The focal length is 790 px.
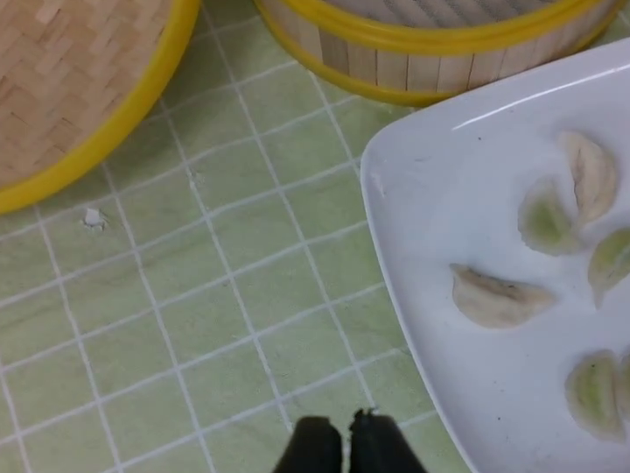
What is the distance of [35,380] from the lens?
17.93 inches

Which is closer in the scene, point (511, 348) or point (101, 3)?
point (511, 348)

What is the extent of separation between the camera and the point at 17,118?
48.2cm

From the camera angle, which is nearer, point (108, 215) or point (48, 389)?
point (48, 389)

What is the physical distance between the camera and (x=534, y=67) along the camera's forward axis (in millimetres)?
471

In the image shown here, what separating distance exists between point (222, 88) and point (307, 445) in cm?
42.7

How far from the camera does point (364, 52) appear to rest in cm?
45.2

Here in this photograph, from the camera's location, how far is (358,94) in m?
0.496

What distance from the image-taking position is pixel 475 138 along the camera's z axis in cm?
47.2

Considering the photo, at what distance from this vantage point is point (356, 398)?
1.422 ft

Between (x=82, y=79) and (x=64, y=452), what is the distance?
215 mm

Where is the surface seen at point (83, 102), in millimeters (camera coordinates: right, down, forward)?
(-132, -77, 460)

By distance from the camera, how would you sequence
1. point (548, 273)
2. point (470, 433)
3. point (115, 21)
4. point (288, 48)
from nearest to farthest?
point (470, 433) < point (548, 273) < point (115, 21) < point (288, 48)

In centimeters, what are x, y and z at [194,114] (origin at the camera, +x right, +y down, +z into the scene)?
(-7.6, -7.7, 50.3)

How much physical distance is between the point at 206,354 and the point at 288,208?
0.099 m

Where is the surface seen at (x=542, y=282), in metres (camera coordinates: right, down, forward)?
(0.127, 0.026, 0.440)

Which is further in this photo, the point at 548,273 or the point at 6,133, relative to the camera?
the point at 6,133

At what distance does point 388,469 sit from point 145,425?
0.370 meters

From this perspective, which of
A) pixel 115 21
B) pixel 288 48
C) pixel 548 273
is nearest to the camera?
pixel 548 273

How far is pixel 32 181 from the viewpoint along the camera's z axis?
0.423m

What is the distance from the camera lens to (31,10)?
0.517m

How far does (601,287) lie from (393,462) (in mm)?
364

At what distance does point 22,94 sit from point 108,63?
6.8 centimetres
